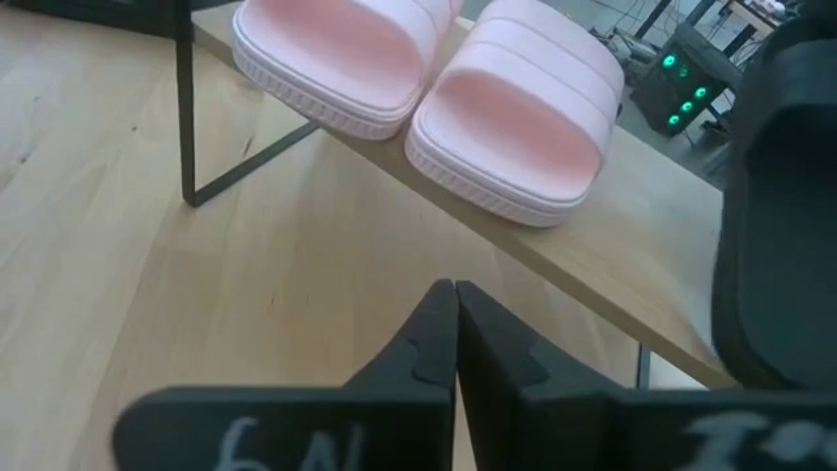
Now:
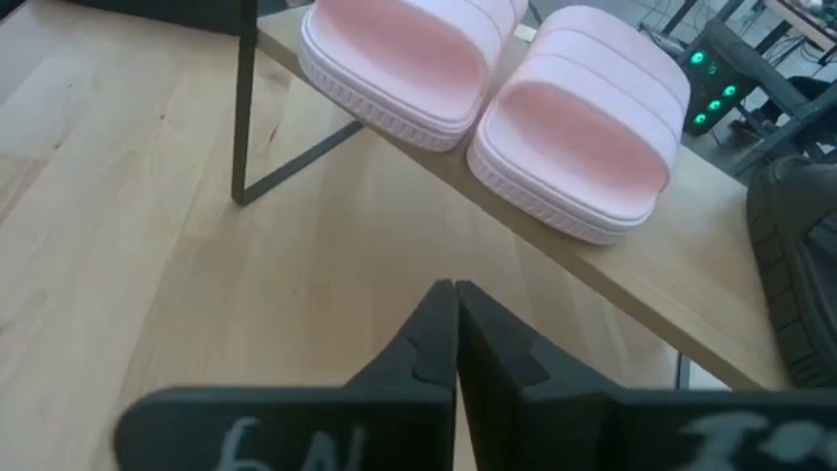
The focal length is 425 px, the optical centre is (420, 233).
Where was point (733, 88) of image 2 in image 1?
[703, 90]
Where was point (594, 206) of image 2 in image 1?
[529, 189]
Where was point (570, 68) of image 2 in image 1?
[503, 56]
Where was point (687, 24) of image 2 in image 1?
[658, 28]
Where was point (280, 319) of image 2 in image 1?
[237, 319]
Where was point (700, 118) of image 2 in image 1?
[673, 119]
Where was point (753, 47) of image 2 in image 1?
[721, 50]
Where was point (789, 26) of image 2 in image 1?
[754, 30]
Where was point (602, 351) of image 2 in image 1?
[567, 342]
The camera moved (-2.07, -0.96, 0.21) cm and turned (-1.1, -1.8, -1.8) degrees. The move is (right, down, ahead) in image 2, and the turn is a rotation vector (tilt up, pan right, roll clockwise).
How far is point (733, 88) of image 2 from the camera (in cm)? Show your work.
Same point in image 1: (703, 90)
Lens distortion: small
With the camera's turn undone = (703, 90) rotated by (1.1, 1.8, 1.8) degrees = (729, 87)
Parallax in x = 729 - 733 = -4 px, too small to triangulate
Estimated depth ≈ 313.6 cm
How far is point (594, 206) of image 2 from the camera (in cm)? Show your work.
Same point in image 1: (529, 189)
Lens distortion: small
With the camera's turn undone = (529, 189) rotated by (1.1, 1.8, 1.8) degrees = (545, 184)
Parallax in x = 545 - 594 = -49 px
Pixels from centre = 545 - 420 = 125 px
Depth = (focal length · move right - pixels from centre · move ahead) / parallax = (425 · (-2.07) - 125 · 0.21) / (-49) = (-879.75 - 26.25) / (-49) = -906 / (-49) = 18.5 cm
